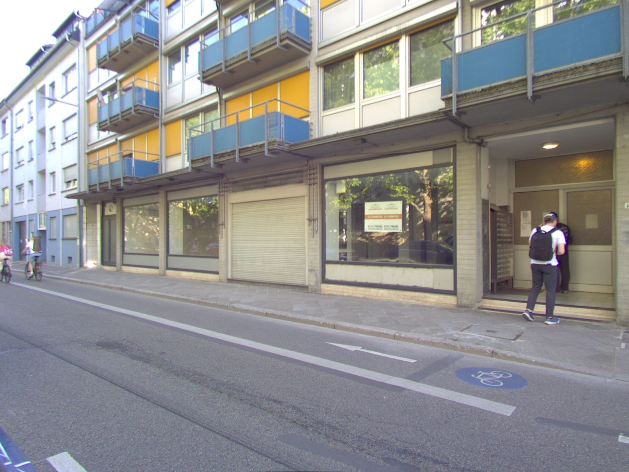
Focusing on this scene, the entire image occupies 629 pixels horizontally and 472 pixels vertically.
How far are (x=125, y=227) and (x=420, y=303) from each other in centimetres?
1491

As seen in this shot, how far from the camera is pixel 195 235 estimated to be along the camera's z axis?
21223mm

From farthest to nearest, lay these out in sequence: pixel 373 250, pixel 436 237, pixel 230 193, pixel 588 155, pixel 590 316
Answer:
pixel 373 250
pixel 436 237
pixel 230 193
pixel 588 155
pixel 590 316

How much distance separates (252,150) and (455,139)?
4941 millimetres

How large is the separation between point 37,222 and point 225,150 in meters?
23.1

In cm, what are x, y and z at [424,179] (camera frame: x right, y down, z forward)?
(282, -142, 1016)

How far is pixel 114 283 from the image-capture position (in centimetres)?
1428

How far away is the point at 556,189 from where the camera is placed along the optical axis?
917cm

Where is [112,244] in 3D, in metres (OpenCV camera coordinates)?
(-9.82, 0.39, 18.73)

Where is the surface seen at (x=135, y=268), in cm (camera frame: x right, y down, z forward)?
(-797, 141, 1724)

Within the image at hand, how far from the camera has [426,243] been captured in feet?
64.2

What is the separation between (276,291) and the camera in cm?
1113

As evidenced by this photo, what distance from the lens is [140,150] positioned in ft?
55.5

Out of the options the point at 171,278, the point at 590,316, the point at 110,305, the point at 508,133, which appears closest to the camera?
the point at 590,316

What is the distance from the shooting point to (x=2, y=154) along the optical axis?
32.8m

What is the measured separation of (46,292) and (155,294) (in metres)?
4.31

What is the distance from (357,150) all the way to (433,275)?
134 inches

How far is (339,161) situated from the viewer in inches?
397

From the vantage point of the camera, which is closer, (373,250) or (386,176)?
(386,176)

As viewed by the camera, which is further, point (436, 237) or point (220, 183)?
point (436, 237)

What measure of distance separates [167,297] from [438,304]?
23.4 feet

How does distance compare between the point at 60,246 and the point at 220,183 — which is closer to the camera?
the point at 220,183

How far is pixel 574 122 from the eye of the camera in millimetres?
7083
